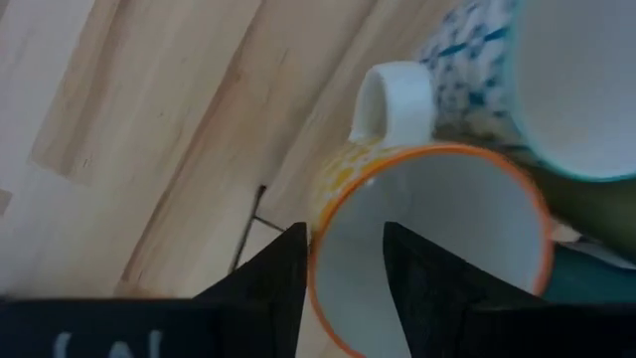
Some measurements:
**Question:** Which is closer: the point at 460,302, the point at 181,263?
**Answer:** The point at 460,302.

**Question:** depth from camera for the point at 588,106
**Answer:** 0.11 m.

**Question:** Under 0.074 m from the camera, the point at 482,47? Reply YES or NO.
**Answer:** NO.

**Question:** Please give distance of the point at 272,195 from the point at 59,135.
**Answer:** 0.16 m.

**Question:** What is the distance between the point at 224,298 and the point at 588,106, measured point to point?
**Answer:** 0.13 m.

**Question:** which one is more distant the point at 59,135 or the point at 224,298
**Answer:** The point at 59,135.

